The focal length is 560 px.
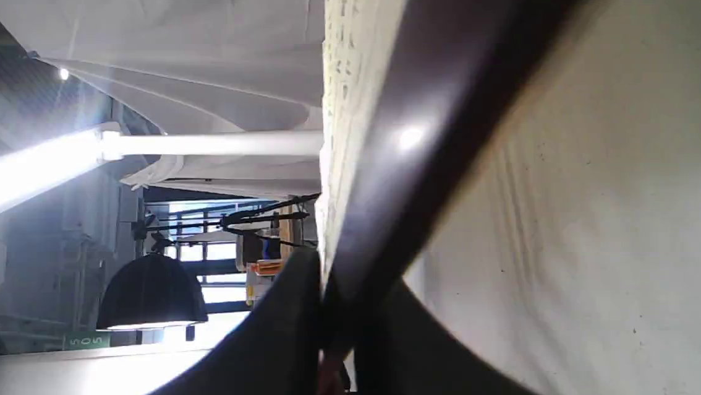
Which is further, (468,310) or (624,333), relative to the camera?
(468,310)

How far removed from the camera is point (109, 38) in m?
1.843

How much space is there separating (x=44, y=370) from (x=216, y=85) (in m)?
3.194

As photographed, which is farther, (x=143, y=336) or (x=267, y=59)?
(x=143, y=336)

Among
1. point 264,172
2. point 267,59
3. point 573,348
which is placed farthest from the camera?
point 264,172

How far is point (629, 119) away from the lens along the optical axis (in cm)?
24.3

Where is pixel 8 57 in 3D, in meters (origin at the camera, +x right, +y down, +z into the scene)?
(-2.443, -1.001, 3.941)

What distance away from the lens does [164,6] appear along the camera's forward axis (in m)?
1.695

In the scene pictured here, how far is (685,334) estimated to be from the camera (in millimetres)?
222

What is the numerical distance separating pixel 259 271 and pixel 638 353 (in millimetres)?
3319

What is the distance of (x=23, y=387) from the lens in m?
4.158

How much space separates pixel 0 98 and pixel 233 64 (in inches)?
114.68

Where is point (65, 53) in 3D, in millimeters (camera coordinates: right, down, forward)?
(-996, -502, 1929)

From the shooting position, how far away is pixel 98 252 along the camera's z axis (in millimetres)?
5926

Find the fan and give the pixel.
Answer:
(420, 125)

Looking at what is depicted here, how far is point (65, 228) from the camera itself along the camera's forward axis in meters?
5.433

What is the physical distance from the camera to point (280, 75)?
209.7cm

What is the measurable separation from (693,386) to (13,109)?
483.5cm
